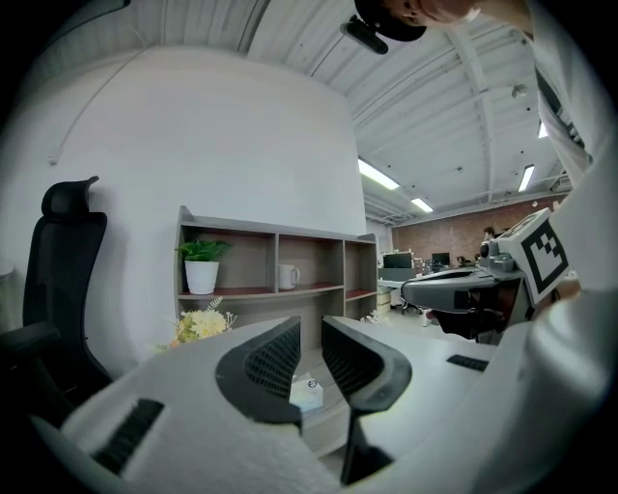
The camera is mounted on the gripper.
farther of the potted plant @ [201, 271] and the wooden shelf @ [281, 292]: wooden shelf
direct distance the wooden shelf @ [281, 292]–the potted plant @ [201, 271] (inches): 10
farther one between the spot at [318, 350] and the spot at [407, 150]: spot at [407, 150]
